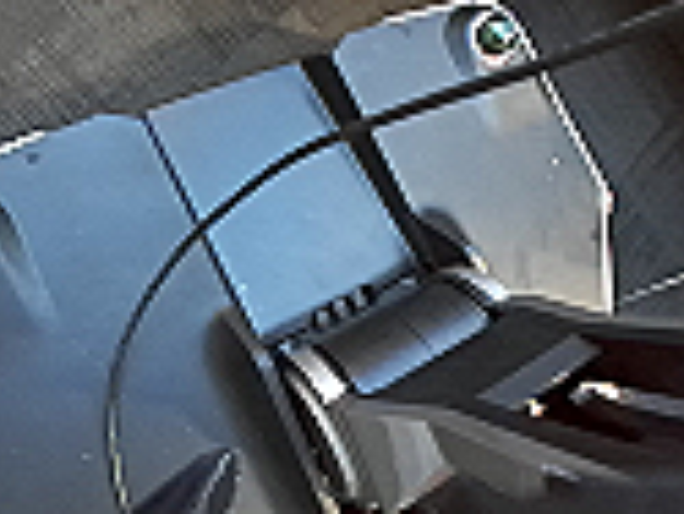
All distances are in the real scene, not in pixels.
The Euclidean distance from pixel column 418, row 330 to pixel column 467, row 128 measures 24.0 centimeters.
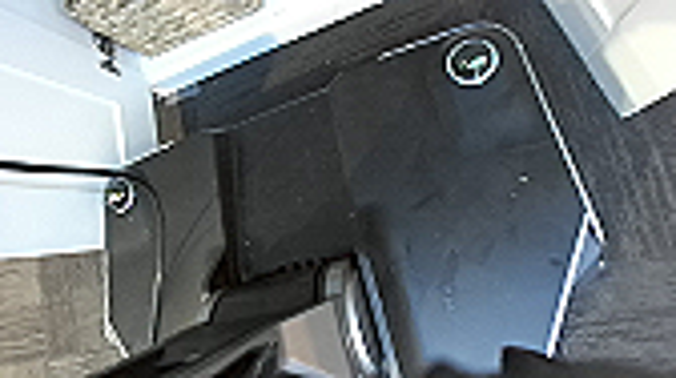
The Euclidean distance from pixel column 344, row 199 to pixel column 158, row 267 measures 26.6 centimeters.
